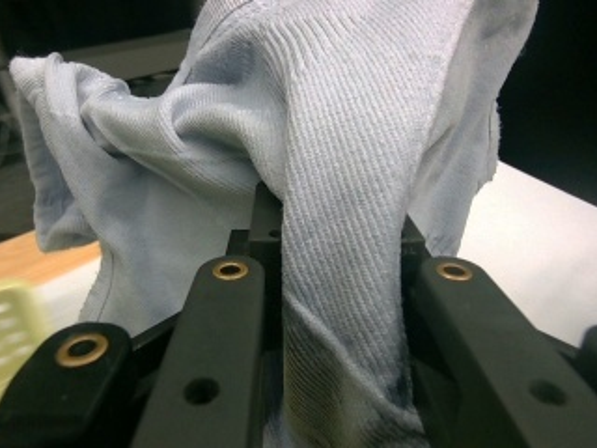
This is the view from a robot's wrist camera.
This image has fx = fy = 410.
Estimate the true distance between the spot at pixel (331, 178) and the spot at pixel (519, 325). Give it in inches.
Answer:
1.7 inches
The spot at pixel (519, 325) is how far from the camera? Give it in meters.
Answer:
0.063 meters
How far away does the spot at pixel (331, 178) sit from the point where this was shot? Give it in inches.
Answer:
3.4 inches
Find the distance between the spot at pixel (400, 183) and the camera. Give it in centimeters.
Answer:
8.4 centimeters
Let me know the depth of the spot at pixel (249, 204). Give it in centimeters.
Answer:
12.0 centimeters
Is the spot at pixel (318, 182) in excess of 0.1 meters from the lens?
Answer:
no
